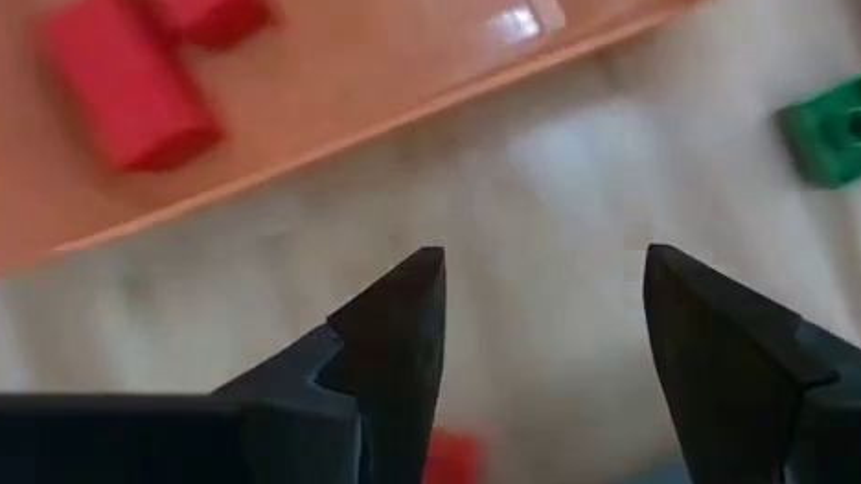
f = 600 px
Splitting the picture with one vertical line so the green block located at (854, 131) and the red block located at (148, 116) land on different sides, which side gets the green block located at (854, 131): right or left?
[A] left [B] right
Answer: [B] right
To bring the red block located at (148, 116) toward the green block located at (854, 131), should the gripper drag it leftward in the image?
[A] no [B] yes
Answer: [A] no
